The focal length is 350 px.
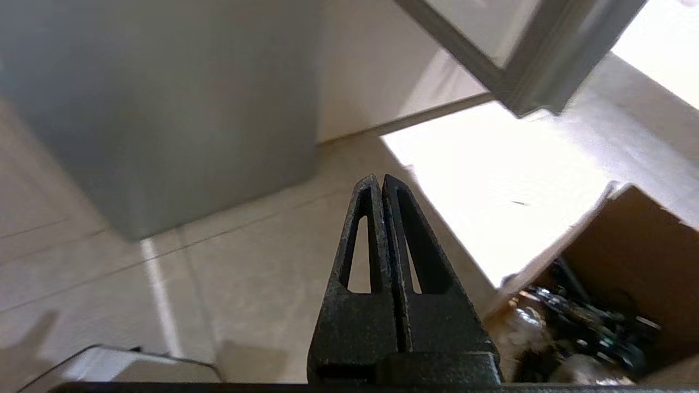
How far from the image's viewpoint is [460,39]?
1.379 feet

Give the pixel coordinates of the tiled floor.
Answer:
(262, 256)

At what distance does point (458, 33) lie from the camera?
41.8 cm

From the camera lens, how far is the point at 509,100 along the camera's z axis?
0.418m
